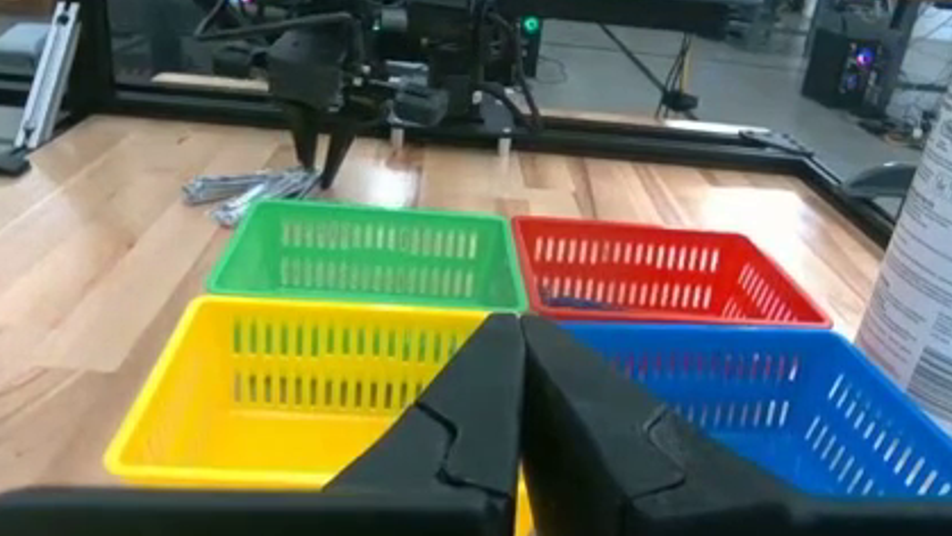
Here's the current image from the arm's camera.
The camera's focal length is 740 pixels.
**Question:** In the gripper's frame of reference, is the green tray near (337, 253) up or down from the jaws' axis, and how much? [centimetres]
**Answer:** 12.1 down

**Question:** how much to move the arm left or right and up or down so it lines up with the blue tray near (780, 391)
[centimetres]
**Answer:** 14.5 to the right, 15.0 down

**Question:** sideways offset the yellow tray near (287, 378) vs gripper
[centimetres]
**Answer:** 9.1 to the left

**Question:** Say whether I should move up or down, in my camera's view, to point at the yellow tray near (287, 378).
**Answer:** down

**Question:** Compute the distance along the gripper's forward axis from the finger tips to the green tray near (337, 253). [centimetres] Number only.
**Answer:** 31.2

